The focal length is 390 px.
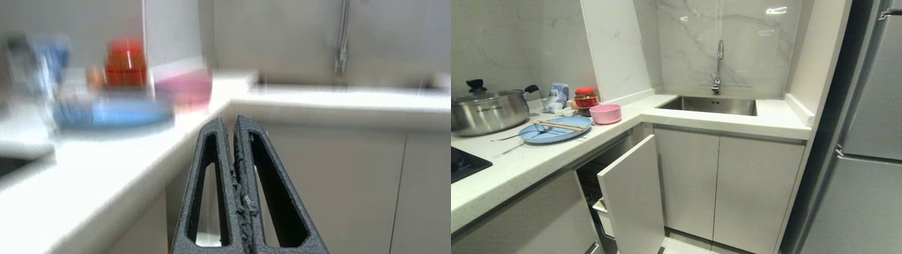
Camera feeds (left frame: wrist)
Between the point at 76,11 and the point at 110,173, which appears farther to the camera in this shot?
the point at 76,11

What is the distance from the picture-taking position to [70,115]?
534mm

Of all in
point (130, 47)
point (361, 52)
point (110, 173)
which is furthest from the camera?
point (361, 52)

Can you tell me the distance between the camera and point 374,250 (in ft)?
2.888

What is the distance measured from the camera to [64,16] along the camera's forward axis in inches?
34.94

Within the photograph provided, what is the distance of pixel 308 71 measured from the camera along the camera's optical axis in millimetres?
1519

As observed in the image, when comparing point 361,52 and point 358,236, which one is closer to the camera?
point 358,236

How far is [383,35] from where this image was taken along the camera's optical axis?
142.0cm

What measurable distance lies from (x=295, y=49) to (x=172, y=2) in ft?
2.076

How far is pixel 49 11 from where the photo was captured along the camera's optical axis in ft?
2.926

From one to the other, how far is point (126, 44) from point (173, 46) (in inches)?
10.29

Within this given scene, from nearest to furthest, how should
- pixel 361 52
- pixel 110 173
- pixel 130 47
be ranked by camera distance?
pixel 110 173 < pixel 130 47 < pixel 361 52

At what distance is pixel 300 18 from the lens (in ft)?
4.847

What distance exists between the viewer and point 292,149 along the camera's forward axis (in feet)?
2.825

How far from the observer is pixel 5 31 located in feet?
3.056

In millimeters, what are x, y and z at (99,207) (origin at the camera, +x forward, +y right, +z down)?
(327, -111, 70)

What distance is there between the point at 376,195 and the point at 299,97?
0.872ft

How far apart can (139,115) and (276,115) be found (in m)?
0.360

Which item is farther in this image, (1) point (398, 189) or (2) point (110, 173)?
(1) point (398, 189)

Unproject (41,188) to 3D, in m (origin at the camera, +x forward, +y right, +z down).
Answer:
(0.357, -0.178, 0.059)

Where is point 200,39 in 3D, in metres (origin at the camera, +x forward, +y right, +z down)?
(1.321, -0.089, -0.292)

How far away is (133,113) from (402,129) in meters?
0.536

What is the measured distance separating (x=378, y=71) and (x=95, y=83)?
41.32 inches
